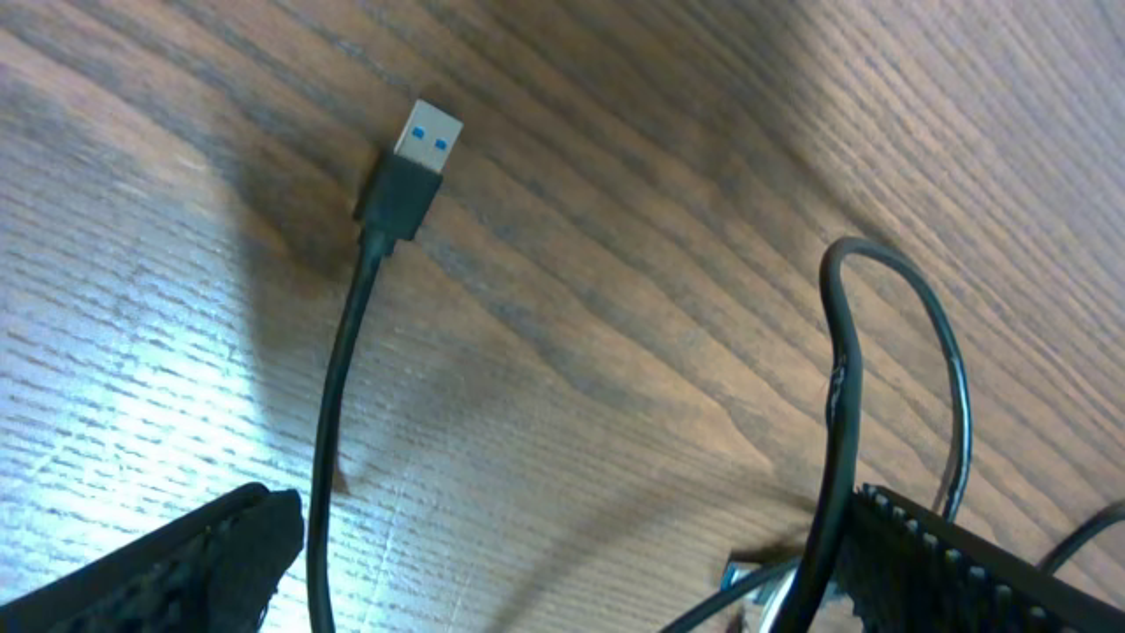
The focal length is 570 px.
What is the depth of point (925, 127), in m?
0.184
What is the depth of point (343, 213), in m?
0.133
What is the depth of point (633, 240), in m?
0.158
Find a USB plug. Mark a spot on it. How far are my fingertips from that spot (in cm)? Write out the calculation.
Where the fingertips would meet: at (561, 519), depth ≈ 9.5 cm
USB plug: at (405, 183), depth ≈ 12.8 cm
Forward = object depth - fingertip depth = 12.8 - 9.5 = 3.3 cm
Right of the fingertips ≈ -3.5 cm
Down from the fingertips ≈ -6.4 cm
Distance = sqrt(forward^2 + right^2 + down^2) = sqrt(3.3^2 + (-3.5)^2 + (-6.4)^2) = 8.0 cm
